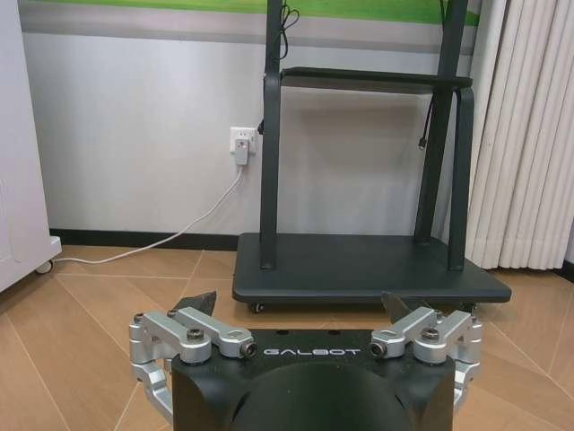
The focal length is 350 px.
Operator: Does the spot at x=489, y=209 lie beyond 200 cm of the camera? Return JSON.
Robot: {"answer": false}
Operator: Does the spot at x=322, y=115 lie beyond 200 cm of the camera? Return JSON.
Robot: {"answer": false}
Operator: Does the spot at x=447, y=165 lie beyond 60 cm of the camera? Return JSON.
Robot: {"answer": true}
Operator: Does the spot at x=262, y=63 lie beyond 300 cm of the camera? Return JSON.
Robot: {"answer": false}
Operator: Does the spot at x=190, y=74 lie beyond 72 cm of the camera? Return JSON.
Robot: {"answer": true}
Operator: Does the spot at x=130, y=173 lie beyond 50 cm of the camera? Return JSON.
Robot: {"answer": true}
